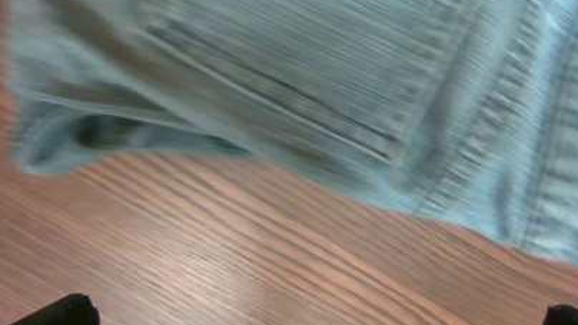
In the tool frame, what is the left/right and up/down move toward the denim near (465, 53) (metres)? Roughly is fine.
Answer:
Just 0.07 m to the right and 0.02 m up.
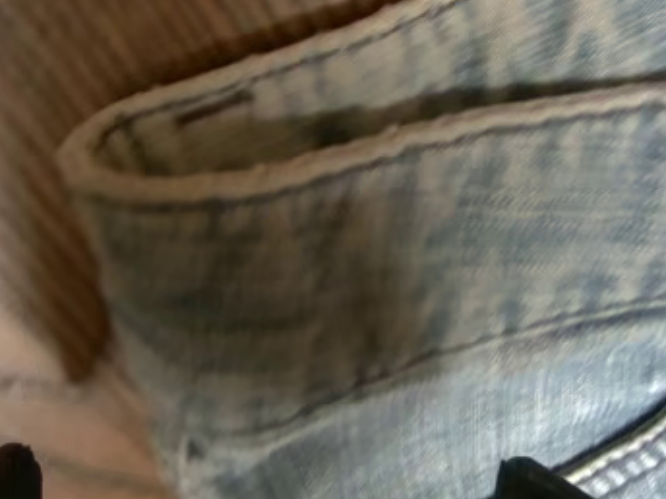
In the tool frame, what is the left/right and up/down move toward the waistband (metres)? Roughly is fine.
Answer:
Just 0.01 m to the right and 0.03 m up.
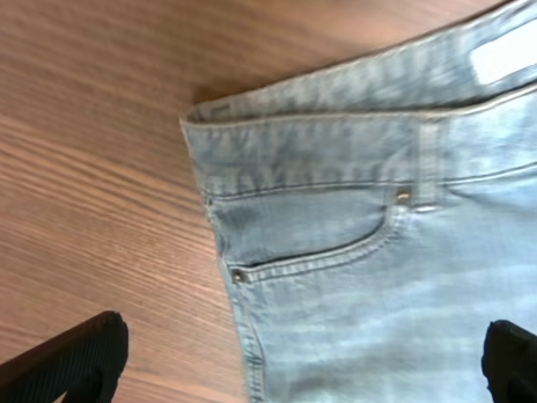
In the tool frame, what is the left/right and up/down move toward the waistband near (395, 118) (metres)? Roughly is fine.
Answer:
Just 0.05 m to the right and 0.02 m up.
